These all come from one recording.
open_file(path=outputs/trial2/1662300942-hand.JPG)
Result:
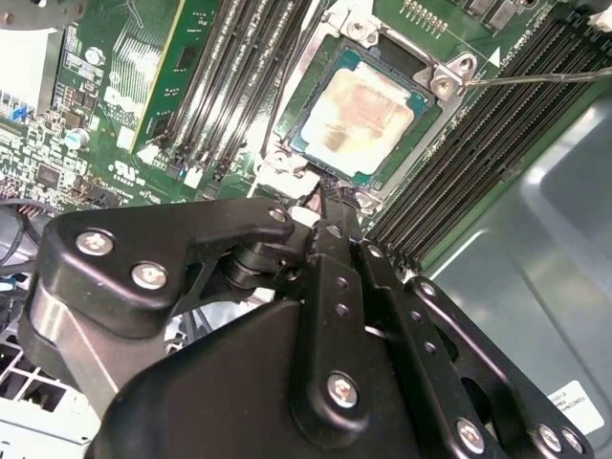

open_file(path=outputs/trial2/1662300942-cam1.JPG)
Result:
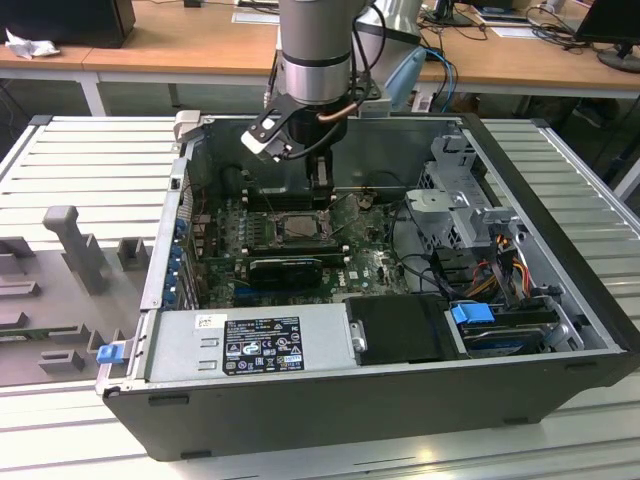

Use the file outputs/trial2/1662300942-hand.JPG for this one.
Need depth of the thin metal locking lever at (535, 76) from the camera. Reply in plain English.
I'd say 16.6 centimeters.
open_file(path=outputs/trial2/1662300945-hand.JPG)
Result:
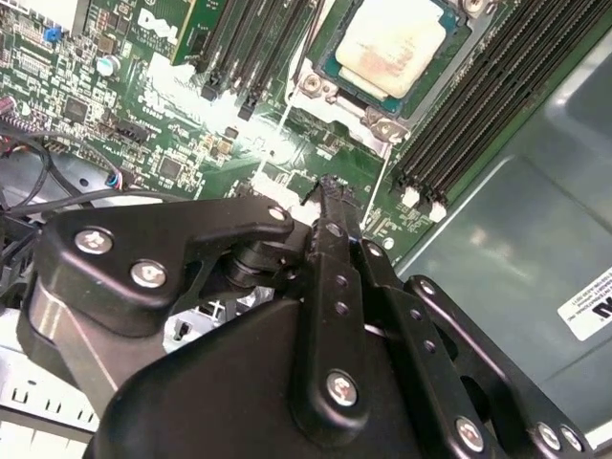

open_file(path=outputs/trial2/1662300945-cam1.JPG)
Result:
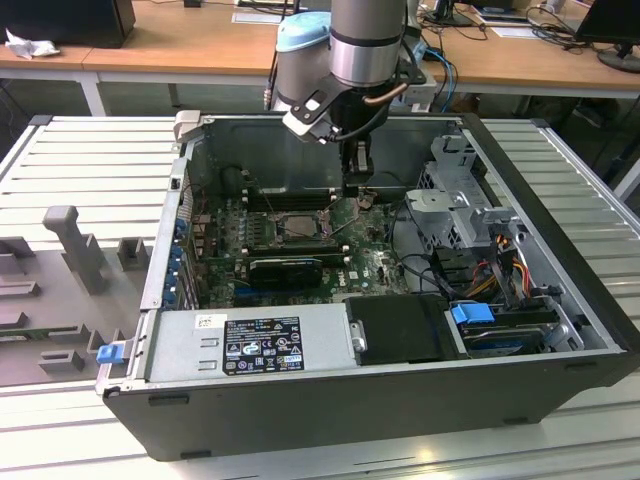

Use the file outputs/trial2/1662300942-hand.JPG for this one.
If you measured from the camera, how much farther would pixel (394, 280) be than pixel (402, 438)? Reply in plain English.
Approximately 4.8 centimeters.
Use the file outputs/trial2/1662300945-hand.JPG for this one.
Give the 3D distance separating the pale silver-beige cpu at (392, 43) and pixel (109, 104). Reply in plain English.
Best guess: 15.4 centimeters.
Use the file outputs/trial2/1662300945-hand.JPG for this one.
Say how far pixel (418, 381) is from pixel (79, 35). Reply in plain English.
Straight line: 21.9 centimeters.
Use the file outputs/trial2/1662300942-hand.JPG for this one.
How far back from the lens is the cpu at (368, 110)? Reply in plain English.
Looks like 17.5 centimeters.
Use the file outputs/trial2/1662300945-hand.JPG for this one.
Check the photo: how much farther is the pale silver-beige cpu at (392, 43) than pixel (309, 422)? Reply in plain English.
12.4 centimeters more distance.
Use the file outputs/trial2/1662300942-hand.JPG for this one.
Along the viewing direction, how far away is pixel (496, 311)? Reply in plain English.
17.7 centimeters, roughly.
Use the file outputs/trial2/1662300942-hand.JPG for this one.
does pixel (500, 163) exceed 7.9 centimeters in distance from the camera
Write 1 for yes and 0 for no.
1
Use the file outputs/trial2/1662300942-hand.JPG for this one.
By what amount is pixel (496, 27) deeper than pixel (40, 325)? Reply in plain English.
Around 8.6 centimeters deeper.
